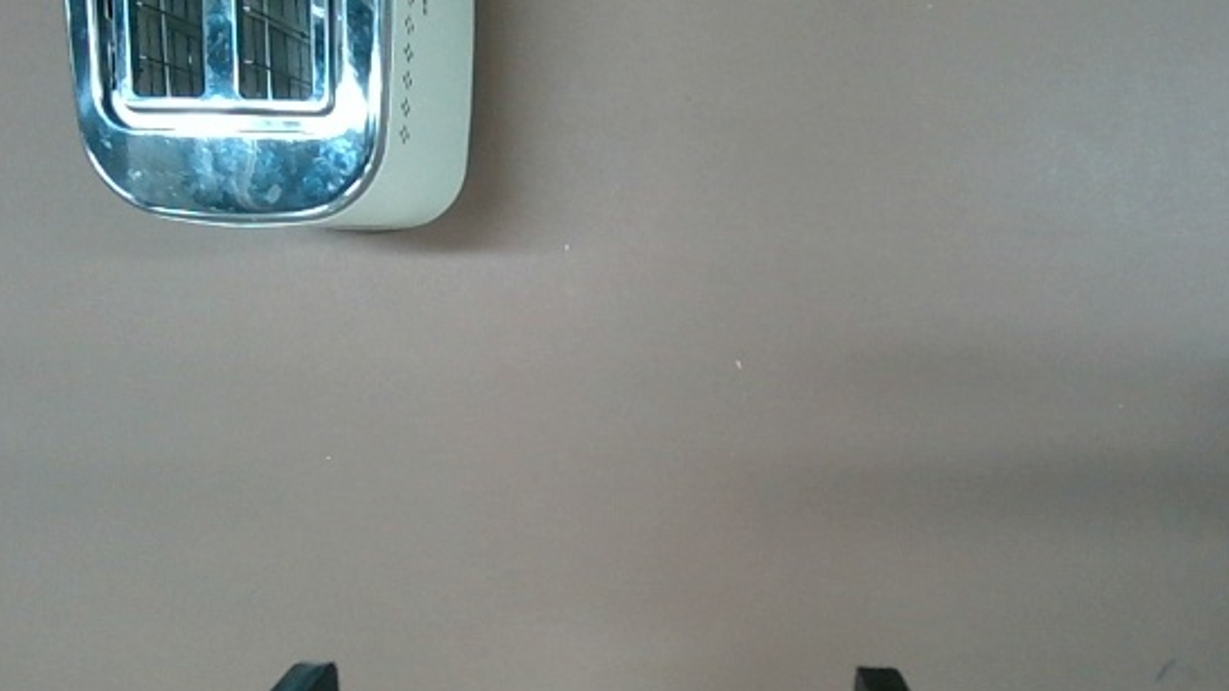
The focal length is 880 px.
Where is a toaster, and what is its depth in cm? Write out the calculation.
Position in the image: (264, 34)
Edges: (68, 36), (473, 36)
Span in the image = 473 - 68 = 405 px
True span: about 20.9 cm
Depth = focal length * true span / span in the image = 880 * 20.9 / 405 = 45.4 cm
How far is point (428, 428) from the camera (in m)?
0.61
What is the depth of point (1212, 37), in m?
0.54
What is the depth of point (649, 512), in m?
0.61
